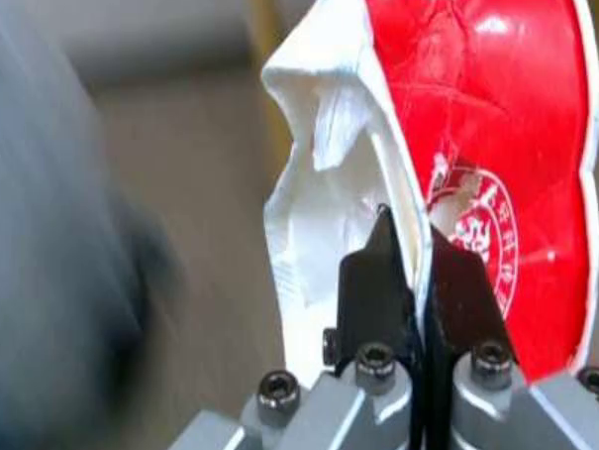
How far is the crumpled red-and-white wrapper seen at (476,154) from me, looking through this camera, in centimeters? About 15.4 centimeters
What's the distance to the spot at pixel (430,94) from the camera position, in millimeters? About 152 millimeters
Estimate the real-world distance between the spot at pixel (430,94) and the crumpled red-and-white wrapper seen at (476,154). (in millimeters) About 22 millimeters
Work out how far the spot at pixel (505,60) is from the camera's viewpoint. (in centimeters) About 15.3 centimeters
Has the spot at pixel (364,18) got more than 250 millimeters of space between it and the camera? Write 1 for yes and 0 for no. 0
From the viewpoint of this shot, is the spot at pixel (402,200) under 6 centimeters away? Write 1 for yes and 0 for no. 0
